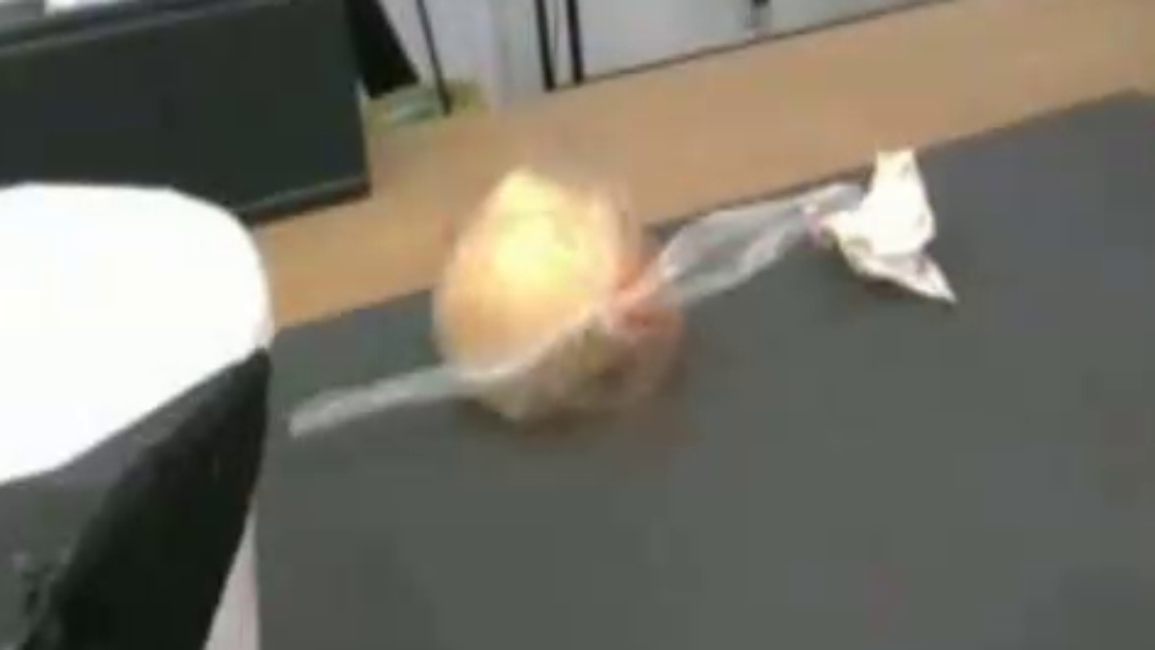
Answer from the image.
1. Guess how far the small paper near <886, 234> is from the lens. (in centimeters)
48.3 centimeters
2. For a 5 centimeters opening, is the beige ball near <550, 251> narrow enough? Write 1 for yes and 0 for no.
0
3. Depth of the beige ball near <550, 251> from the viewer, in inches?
16.5 inches
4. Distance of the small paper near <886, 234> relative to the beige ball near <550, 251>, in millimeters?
147 millimeters
